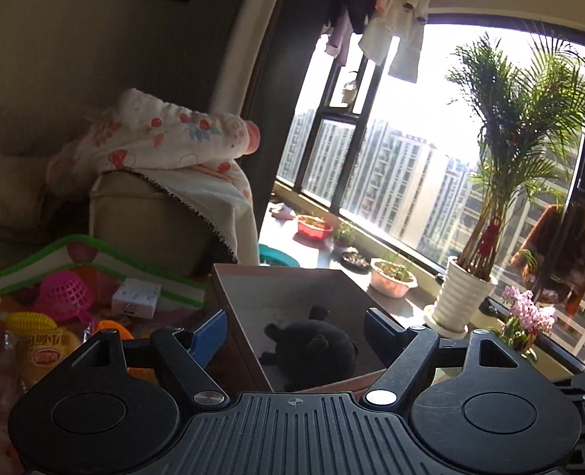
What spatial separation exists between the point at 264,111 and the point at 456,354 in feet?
3.118

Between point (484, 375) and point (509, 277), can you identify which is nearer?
point (484, 375)

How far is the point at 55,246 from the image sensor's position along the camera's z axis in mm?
299

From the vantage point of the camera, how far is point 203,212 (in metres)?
0.367

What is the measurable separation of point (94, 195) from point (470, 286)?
1.596 meters

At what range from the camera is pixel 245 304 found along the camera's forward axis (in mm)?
371

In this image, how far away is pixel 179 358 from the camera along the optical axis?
0.077m

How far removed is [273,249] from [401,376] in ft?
5.222

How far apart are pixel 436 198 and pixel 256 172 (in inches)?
65.42

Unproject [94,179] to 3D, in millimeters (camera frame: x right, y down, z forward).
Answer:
(-300, -89, 363)

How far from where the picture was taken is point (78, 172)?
0.357 meters

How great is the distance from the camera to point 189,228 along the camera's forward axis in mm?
393

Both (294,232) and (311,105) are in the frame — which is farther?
(311,105)

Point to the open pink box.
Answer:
(235,297)

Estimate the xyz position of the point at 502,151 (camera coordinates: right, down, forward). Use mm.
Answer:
(1213, -507, 1315)

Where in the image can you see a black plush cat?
(313,348)

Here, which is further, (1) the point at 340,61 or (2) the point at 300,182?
(2) the point at 300,182

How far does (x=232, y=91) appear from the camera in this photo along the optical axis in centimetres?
69.5

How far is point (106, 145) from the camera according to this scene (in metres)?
0.377
